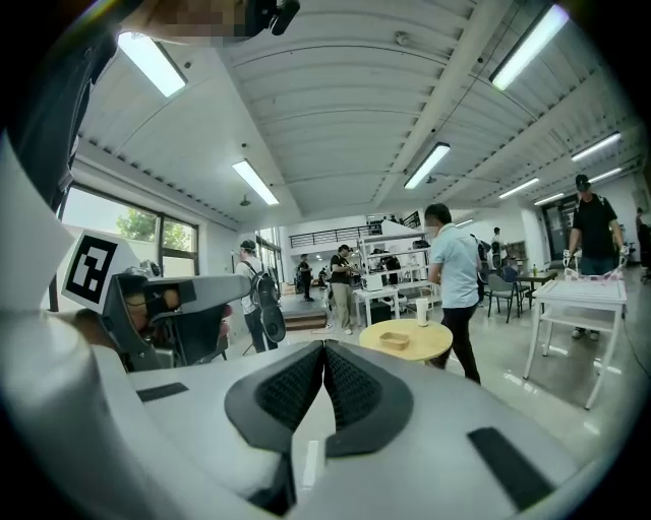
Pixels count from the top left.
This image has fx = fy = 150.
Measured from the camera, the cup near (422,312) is 0.9 m away.
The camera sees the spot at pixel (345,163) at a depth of 2.3 m.
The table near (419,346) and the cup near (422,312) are 0.3 m apart.
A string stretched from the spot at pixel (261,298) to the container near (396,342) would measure 1.5 m.
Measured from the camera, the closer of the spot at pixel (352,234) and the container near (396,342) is the container near (396,342).
